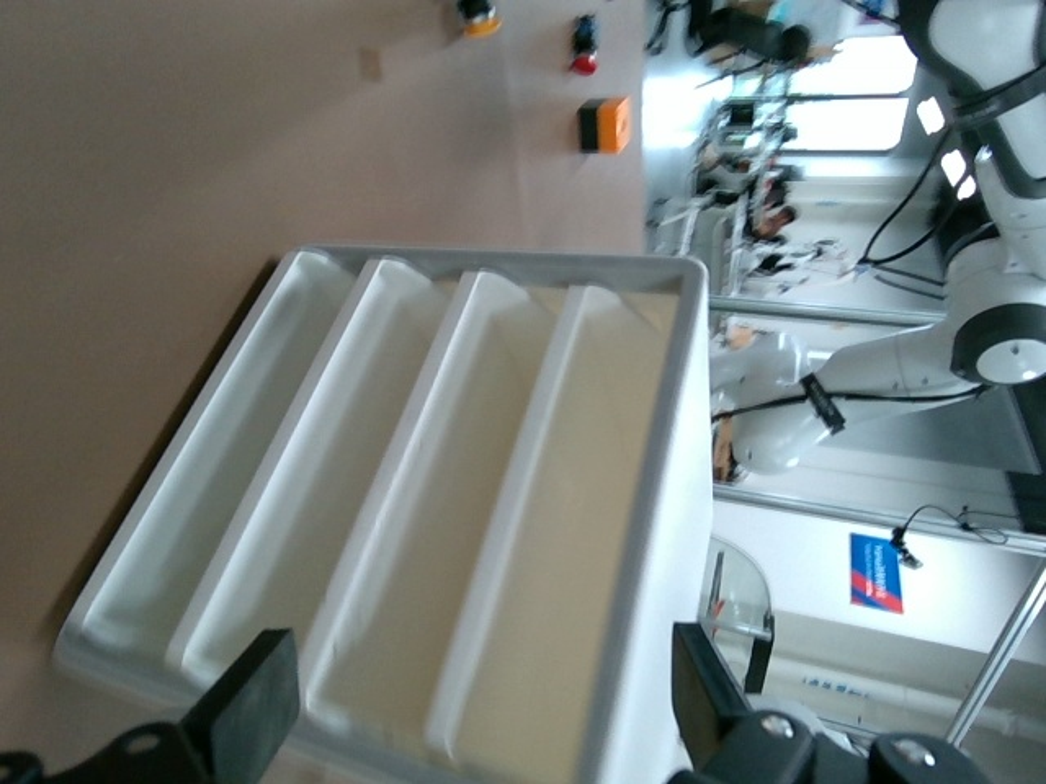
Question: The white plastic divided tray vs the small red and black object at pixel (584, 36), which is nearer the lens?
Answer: The white plastic divided tray

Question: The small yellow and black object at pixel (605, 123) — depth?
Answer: 97.4 centimetres

